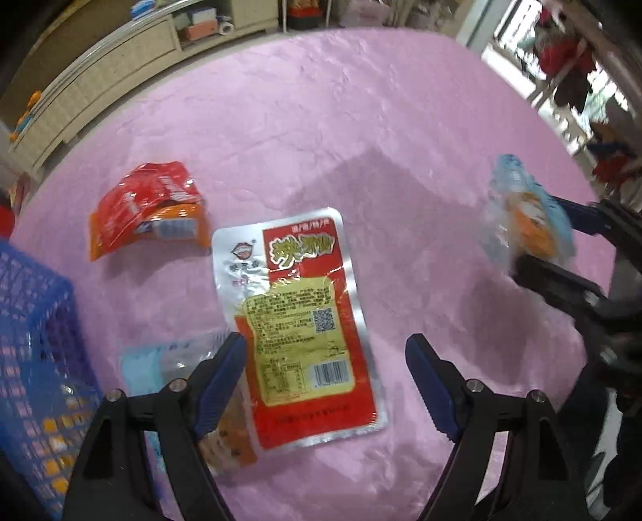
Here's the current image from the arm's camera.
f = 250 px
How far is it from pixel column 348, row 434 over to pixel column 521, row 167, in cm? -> 18.6 centimeters
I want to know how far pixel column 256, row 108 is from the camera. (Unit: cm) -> 18.7 centimeters
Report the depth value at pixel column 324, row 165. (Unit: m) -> 0.175 meters
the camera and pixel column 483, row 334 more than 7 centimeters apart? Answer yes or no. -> yes
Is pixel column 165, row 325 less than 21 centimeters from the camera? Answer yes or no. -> yes
